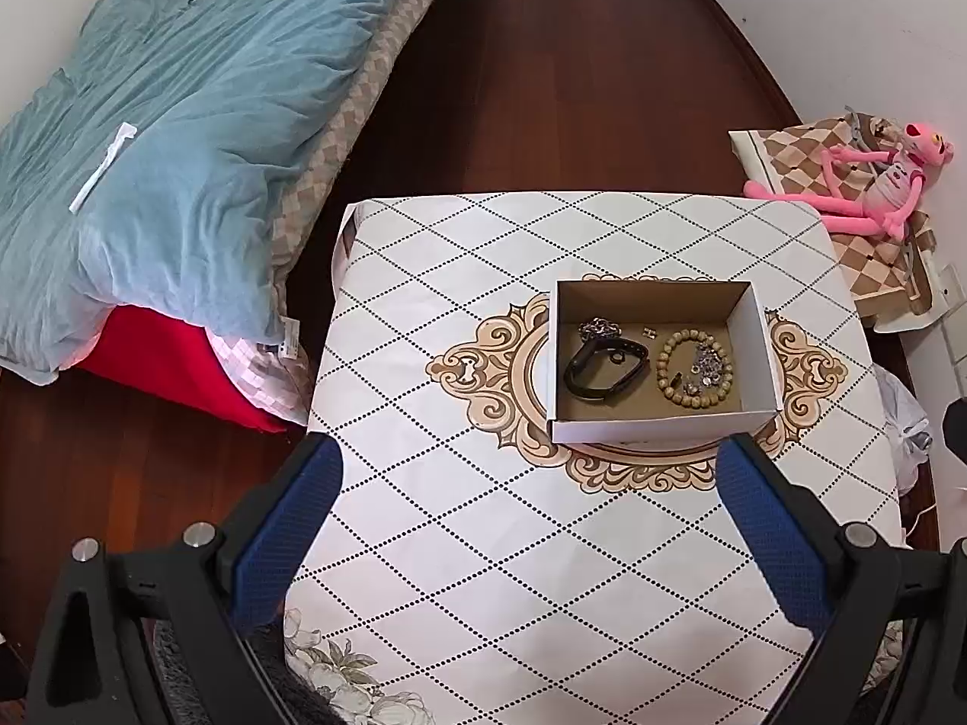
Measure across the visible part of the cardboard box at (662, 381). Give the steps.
Real size ≈ 14.8 cm
Edges: (662, 452), (664, 281)
Apparent size = √((664 - 662)² + (452 - 281)²) = 171 px
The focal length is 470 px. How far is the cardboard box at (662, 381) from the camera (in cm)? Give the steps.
Depth = focal length · real size / apparent size = 470 · 14.8 / 171 = 40.7 cm
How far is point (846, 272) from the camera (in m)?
0.718
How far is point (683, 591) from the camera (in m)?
0.309
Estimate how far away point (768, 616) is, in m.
0.287
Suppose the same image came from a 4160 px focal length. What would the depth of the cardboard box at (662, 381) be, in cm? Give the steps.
Depth = focal length · real size / apparent size = 4160 · 14.8 / 171 = 360.0 cm
